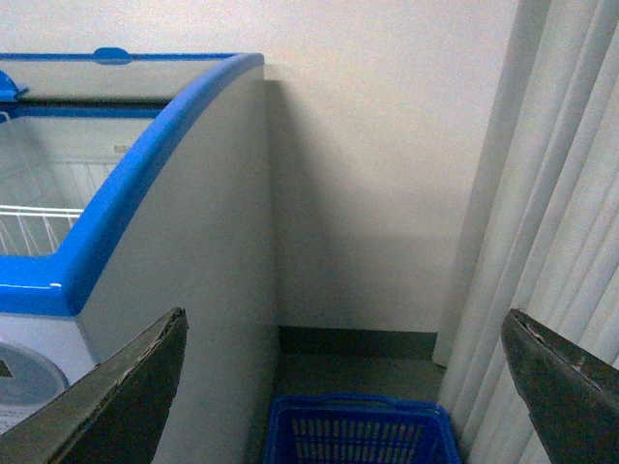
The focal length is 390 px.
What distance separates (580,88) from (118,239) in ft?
1.592

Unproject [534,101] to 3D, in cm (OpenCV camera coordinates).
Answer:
(29.8, -18.0, 50.7)

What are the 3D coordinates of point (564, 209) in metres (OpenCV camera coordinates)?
(0.305, -0.033, 0.457)

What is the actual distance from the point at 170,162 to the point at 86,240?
0.112 metres

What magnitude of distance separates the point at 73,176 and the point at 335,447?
73.5 centimetres

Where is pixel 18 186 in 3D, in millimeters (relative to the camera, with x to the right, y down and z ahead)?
(-492, -86, 645)

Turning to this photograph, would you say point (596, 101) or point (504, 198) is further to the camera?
point (504, 198)

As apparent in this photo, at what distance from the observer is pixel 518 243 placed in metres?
0.541

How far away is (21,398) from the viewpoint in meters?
0.266

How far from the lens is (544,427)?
0.281 ft

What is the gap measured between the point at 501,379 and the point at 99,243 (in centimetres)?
61.3

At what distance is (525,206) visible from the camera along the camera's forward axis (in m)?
0.527

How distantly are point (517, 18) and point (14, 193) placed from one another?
83.8cm

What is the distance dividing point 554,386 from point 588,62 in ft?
1.531

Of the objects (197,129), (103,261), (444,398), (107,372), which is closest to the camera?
(107,372)

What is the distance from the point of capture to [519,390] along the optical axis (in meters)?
0.093

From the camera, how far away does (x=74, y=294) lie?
0.709 ft

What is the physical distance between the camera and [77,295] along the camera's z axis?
0.717 ft

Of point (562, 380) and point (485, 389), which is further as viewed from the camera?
point (485, 389)

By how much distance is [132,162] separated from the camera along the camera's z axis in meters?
0.288

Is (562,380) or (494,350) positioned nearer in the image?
(562,380)

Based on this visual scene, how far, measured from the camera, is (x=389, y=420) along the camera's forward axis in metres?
0.757

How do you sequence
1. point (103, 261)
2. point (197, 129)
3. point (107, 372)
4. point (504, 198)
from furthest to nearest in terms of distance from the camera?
point (504, 198)
point (197, 129)
point (103, 261)
point (107, 372)
